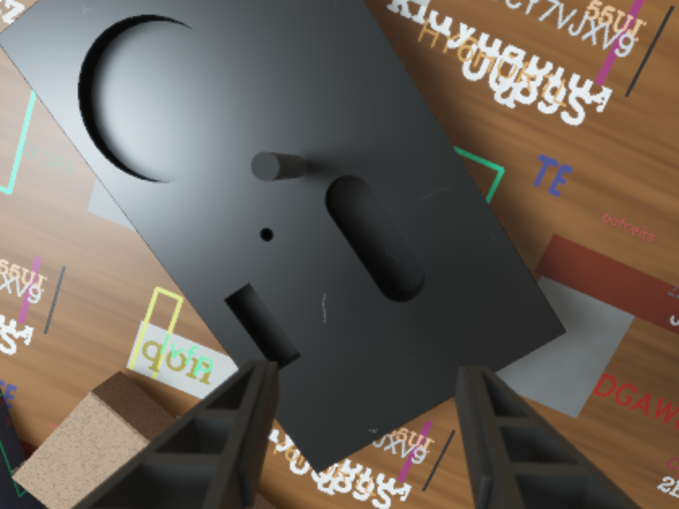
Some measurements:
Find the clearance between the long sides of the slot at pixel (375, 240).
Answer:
1.6 cm
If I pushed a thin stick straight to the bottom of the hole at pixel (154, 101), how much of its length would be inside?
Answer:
0.8 cm
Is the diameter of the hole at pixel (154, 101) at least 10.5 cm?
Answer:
No
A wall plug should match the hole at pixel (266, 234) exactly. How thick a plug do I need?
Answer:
0.5 cm
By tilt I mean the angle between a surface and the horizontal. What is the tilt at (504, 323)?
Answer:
0 degrees
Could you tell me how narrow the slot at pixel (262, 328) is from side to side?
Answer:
1.1 cm
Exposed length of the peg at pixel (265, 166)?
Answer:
4.0 cm
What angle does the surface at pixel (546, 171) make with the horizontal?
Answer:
0 degrees
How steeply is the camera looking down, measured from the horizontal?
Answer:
79 degrees
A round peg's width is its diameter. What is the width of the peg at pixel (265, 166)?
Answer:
0.7 cm
